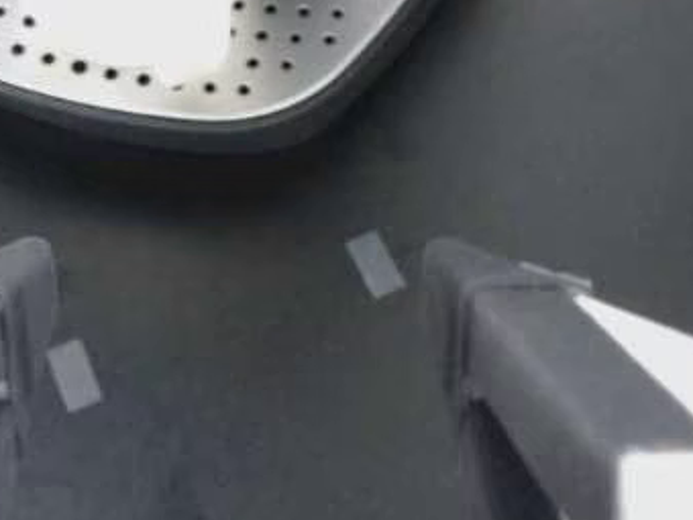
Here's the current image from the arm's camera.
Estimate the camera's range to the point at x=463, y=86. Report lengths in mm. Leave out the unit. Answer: 395
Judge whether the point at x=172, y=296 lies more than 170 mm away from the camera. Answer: Yes.
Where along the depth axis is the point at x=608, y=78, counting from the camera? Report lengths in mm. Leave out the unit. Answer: 400
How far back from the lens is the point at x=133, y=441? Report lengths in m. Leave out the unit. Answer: 0.342
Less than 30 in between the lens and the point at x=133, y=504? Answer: Yes.
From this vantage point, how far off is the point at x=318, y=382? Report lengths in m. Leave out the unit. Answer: 0.353
